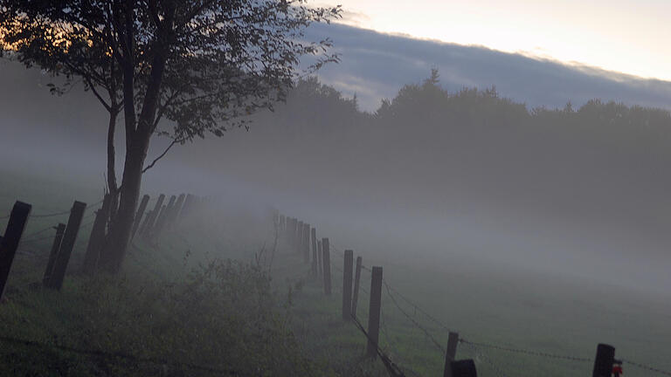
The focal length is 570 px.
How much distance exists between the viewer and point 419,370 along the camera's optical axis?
11789 millimetres

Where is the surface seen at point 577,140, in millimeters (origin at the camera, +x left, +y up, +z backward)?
(-30862, 6061, -72625)

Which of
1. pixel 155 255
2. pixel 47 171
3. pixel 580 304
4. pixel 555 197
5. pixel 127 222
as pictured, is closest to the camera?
pixel 127 222

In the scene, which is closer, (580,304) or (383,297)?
(383,297)

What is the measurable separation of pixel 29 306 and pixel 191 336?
2723 millimetres

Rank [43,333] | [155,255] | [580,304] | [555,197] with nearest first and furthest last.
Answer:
[43,333] < [155,255] < [580,304] < [555,197]

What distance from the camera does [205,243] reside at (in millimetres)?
28625

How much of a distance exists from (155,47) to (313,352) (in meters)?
8.44

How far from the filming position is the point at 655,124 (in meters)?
71.7

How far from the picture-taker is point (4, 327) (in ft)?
26.8

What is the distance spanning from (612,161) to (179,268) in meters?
63.6

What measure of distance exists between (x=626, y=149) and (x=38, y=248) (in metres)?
70.2

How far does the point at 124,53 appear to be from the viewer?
48.5 ft

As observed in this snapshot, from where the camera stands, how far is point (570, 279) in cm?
4522

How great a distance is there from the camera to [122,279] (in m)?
12.3

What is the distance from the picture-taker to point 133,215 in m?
14.8

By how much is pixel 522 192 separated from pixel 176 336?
224 feet

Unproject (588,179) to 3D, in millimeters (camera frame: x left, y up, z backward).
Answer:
(-30755, 1115, -69375)

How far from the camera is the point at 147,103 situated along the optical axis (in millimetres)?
15031

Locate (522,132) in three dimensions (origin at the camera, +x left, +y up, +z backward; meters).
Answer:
(-25.05, 7.57, -76.62)

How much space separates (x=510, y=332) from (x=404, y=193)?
60099mm

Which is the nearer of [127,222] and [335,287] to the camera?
[127,222]
